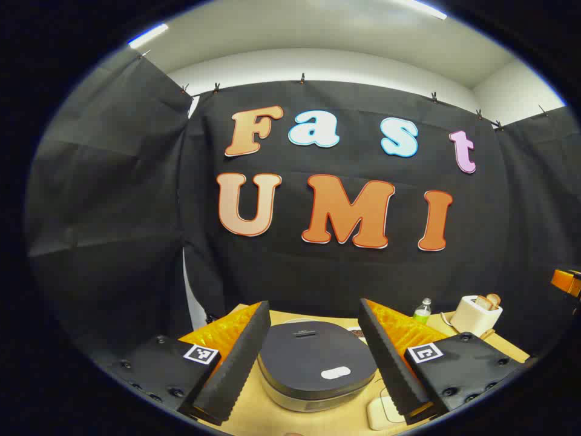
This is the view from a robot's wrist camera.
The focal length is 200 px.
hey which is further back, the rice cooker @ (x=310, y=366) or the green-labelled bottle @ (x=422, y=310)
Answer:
The green-labelled bottle.
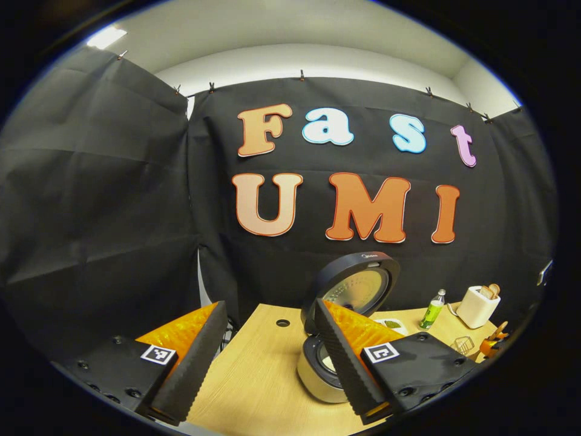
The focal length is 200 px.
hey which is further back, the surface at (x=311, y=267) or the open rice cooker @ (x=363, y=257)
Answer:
The surface at (x=311, y=267).
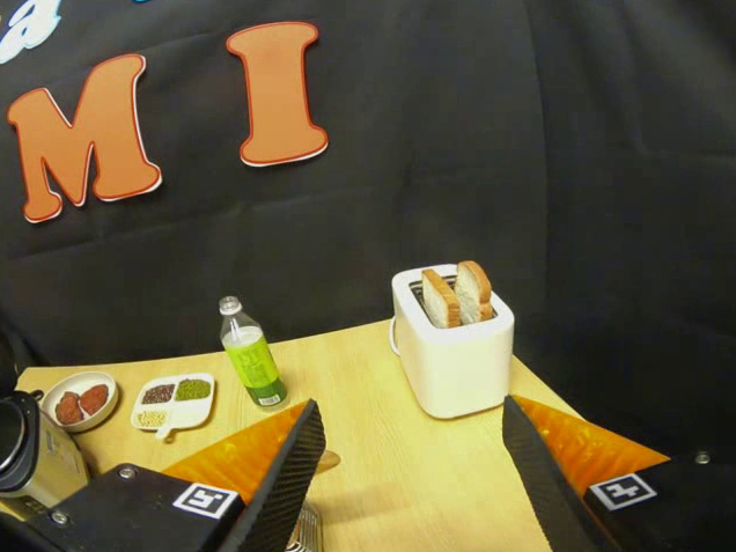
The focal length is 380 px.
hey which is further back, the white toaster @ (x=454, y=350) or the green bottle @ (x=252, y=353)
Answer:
The green bottle.
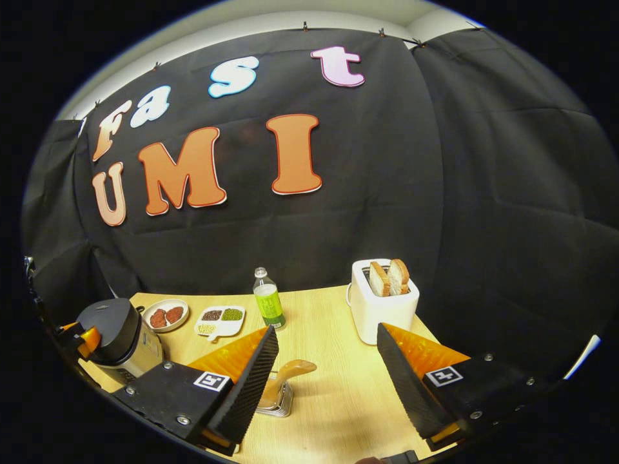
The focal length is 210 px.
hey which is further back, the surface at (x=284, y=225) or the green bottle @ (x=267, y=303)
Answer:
The surface at (x=284, y=225).
